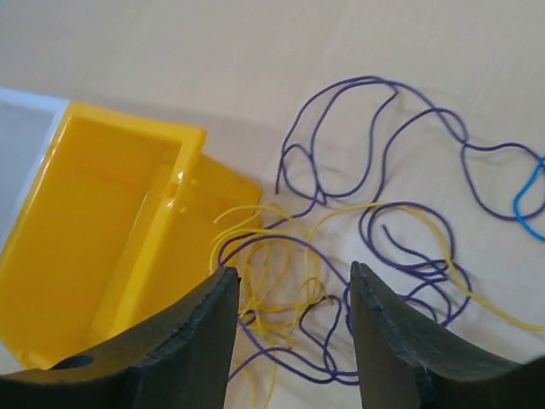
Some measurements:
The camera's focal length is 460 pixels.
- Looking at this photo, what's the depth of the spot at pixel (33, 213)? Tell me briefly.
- About 29.2 cm from the camera.
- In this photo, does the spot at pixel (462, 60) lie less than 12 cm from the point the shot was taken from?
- No.
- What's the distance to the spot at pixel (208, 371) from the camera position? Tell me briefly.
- Close to 8.8 cm.
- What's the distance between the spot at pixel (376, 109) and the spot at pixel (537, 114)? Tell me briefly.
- Approximately 9.0 cm.
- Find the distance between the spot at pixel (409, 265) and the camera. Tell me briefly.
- Estimated at 23.5 cm.
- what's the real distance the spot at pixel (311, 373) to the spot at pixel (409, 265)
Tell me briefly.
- Best guess: 8.0 cm.
